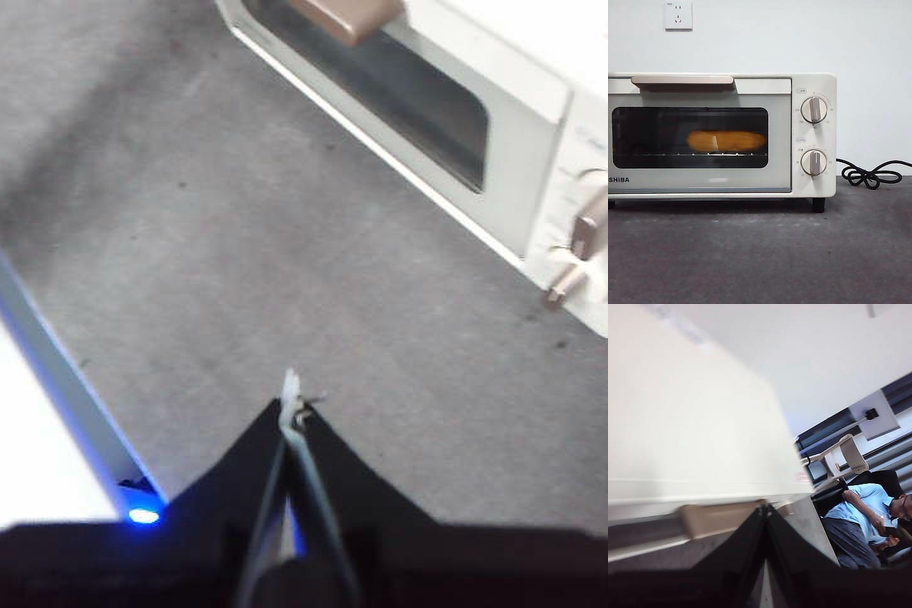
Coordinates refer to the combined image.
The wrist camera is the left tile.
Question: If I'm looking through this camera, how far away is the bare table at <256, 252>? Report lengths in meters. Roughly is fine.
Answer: Approx. 0.42 m

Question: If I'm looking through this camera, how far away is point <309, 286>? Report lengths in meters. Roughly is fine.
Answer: Approx. 0.41 m

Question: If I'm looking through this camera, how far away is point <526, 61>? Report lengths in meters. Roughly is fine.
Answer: Approx. 0.20 m

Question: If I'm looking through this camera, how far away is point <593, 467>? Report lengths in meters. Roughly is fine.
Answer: Approx. 0.33 m

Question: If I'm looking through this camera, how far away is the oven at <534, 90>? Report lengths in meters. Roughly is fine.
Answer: Approx. 0.21 m

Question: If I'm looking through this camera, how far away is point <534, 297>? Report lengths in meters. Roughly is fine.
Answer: Approx. 0.37 m

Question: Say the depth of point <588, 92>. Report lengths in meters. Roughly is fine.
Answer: Approx. 0.19 m

